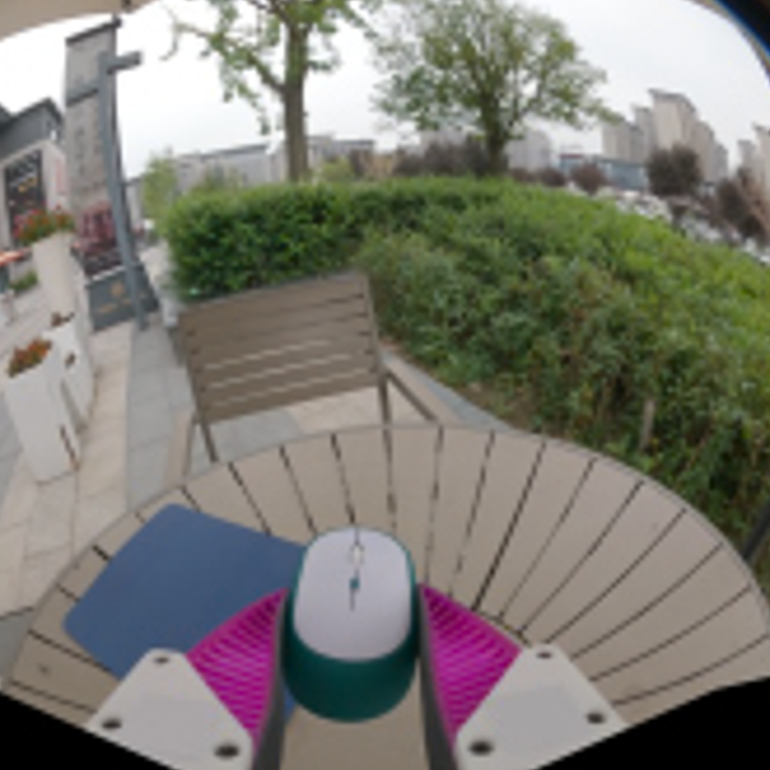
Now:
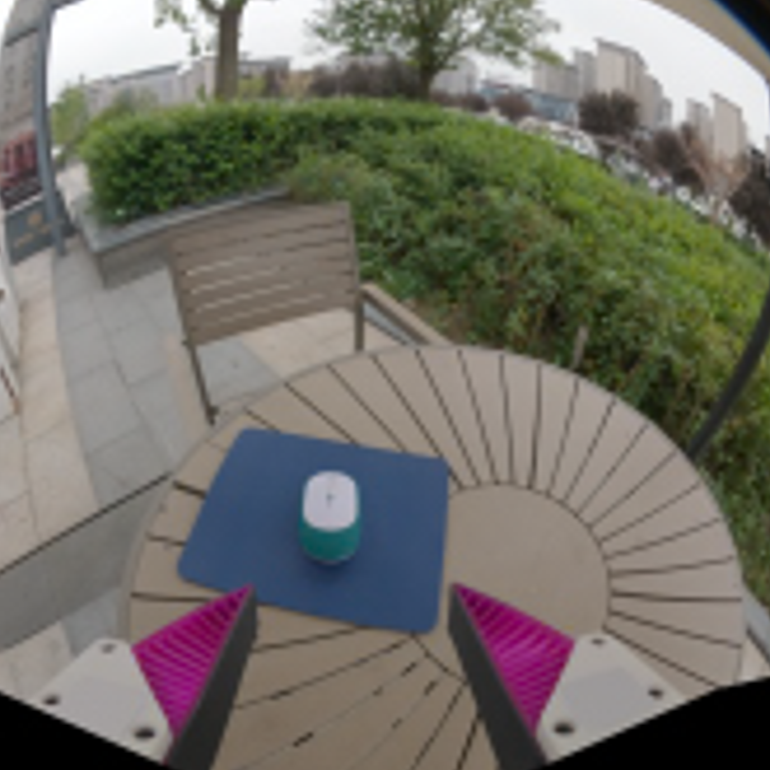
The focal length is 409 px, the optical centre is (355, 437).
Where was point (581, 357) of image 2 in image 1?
[649, 434]
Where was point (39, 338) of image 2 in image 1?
[109, 405]
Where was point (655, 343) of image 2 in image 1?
[724, 407]
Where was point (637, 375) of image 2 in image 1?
[706, 447]
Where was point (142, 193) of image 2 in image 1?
[214, 273]
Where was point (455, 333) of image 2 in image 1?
[519, 418]
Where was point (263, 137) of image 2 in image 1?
[333, 218]
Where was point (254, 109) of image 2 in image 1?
[321, 188]
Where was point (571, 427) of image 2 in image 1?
[567, 521]
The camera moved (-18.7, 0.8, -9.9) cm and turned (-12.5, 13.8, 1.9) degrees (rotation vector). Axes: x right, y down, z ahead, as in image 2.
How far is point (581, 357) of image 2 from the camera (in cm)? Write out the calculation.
In image 1: (649, 434)
Lens distortion: too large to triangulate
Estimated depth ~ 156.7 cm
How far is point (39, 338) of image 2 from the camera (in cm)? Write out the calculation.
In image 1: (109, 405)
Lens distortion: too large to triangulate
Estimated depth ~ 188.7 cm
